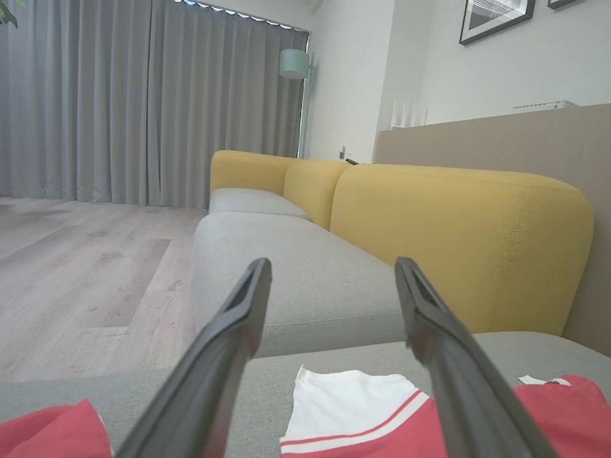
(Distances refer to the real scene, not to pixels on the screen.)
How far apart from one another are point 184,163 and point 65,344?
2671 millimetres

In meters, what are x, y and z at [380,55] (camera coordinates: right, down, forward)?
(0.458, -1.058, 1.895)

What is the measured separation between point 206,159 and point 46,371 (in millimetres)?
2829

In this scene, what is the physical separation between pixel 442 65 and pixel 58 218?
9.415 ft

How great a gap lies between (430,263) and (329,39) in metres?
2.633

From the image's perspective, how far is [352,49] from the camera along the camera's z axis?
229.8cm

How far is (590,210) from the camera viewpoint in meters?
0.700

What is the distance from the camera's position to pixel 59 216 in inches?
97.80

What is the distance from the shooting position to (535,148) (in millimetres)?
918

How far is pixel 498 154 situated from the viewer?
105.5 centimetres

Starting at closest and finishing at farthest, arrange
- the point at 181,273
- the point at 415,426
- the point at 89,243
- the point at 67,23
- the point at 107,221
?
the point at 415,426
the point at 181,273
the point at 89,243
the point at 107,221
the point at 67,23

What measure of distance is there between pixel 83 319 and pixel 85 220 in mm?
1640

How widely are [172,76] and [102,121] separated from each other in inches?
31.20

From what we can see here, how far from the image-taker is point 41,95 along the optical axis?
2.942 metres

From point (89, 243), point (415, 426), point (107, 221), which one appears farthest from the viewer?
point (107, 221)

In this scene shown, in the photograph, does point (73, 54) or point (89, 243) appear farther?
point (73, 54)

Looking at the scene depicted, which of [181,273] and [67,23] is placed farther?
[67,23]

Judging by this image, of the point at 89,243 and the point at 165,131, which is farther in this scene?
the point at 165,131

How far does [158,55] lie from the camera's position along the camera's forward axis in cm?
312.3

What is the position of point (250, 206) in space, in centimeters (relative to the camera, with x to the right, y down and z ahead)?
(-32.3, -13.3, 189.7)

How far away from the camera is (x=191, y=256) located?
1.892 metres

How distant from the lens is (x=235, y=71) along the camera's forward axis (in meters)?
3.330

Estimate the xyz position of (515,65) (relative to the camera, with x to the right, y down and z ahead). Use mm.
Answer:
(916, -719, 1288)
